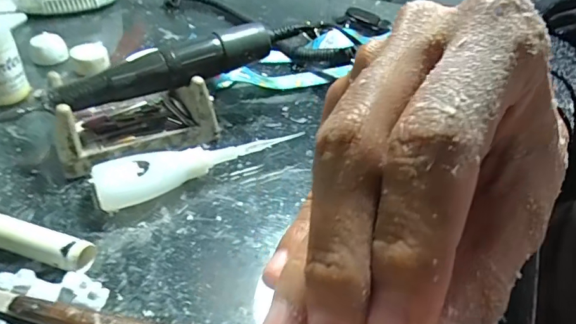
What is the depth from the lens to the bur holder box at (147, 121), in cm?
29.3
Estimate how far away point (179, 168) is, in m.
0.27
